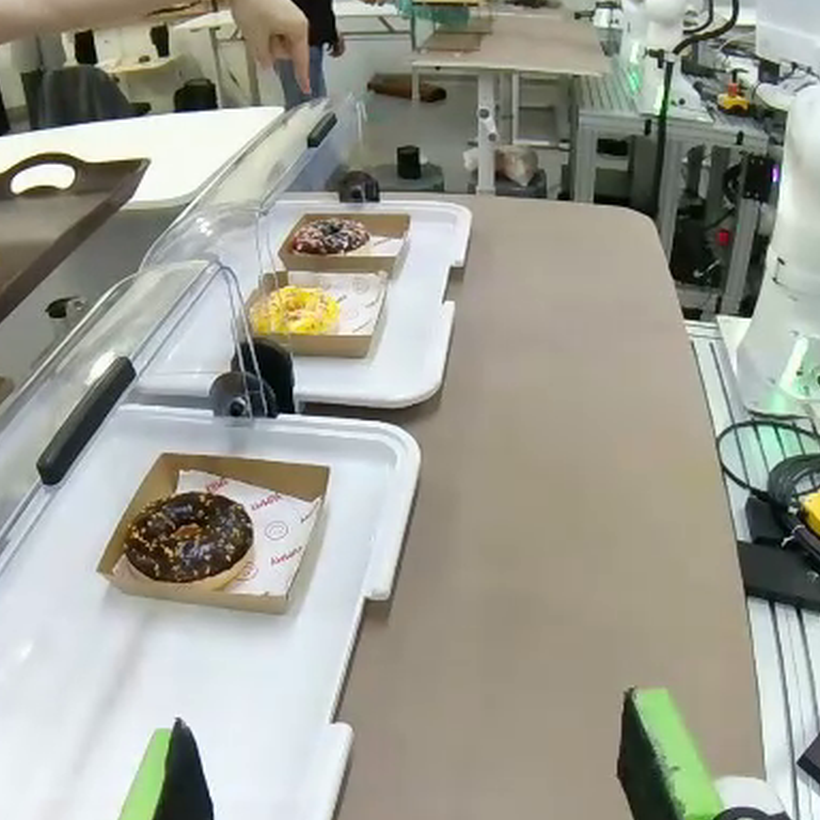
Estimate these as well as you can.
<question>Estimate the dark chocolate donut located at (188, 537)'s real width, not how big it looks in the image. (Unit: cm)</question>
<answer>8.9</answer>
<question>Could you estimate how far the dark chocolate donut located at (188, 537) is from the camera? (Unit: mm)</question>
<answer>539</answer>
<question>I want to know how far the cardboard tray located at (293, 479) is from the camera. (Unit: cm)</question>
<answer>58.9</answer>
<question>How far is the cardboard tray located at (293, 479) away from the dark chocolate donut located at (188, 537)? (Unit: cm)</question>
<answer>9.6</answer>
